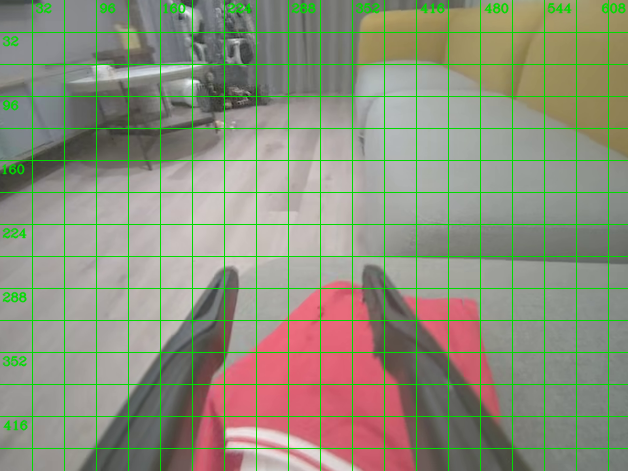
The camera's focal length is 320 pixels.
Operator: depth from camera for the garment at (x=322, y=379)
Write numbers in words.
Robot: nineteen centimetres
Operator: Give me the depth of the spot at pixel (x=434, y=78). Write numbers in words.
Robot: one hundred sixty-five centimetres
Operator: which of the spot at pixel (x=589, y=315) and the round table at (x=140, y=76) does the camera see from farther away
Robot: the round table at (x=140, y=76)
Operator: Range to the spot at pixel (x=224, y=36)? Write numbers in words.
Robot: two hundred ninety-one centimetres
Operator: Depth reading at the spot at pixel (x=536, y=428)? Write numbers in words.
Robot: twenty-two centimetres
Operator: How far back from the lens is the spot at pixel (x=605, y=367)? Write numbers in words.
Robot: twenty-six centimetres
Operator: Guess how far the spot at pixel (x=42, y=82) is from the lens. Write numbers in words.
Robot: one hundred sixty-two centimetres
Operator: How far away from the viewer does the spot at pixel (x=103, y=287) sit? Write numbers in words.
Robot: ninety-four centimetres
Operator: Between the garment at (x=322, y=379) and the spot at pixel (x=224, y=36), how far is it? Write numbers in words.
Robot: three hundred forty-one centimetres
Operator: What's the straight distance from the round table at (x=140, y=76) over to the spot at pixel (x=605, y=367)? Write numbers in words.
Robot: one hundred ninety-two centimetres
